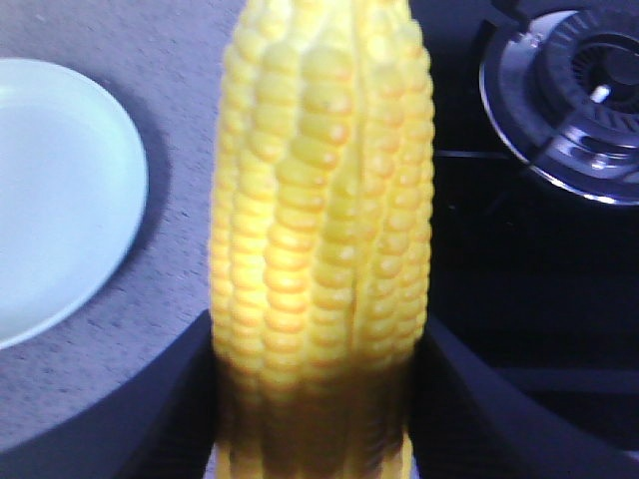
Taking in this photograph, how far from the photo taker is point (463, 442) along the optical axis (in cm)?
6.6

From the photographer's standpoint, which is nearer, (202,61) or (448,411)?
(448,411)

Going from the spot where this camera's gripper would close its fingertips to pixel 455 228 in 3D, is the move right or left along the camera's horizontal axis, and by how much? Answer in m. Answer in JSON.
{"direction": "right", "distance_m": 0.090}

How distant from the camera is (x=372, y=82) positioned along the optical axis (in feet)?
0.27

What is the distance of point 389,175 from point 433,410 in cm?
3.9

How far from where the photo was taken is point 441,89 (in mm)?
367

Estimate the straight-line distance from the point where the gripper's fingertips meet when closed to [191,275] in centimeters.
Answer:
21.1

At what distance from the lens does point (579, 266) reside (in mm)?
321

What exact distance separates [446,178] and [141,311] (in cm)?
21.9

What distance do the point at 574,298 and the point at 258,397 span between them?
28.0cm

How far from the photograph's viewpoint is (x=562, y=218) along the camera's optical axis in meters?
0.34

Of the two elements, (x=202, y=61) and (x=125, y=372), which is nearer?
(x=125, y=372)

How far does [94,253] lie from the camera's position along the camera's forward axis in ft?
1.02

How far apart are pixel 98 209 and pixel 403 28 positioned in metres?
0.29

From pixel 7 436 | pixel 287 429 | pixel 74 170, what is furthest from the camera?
pixel 74 170

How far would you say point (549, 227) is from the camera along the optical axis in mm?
332

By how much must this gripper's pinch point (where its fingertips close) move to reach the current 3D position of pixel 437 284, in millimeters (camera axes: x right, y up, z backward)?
(74, -9, -190)

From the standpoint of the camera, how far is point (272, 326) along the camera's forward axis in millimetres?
88

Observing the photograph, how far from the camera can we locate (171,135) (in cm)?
35.5

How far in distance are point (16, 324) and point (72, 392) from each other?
5.0 cm

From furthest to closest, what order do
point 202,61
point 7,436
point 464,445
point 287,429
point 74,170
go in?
point 202,61 > point 74,170 > point 7,436 > point 287,429 > point 464,445

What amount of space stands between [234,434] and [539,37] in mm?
381

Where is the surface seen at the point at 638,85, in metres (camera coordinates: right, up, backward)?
(0.216, 0.094, -0.337)

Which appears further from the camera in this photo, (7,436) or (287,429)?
(7,436)

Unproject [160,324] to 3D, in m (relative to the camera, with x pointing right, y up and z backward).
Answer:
(-0.098, -0.062, -0.302)

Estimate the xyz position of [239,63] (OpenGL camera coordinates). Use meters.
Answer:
(-0.014, 0.028, -0.085)

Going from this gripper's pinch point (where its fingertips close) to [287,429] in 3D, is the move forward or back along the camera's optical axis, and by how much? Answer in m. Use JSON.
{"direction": "back", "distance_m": 0.029}
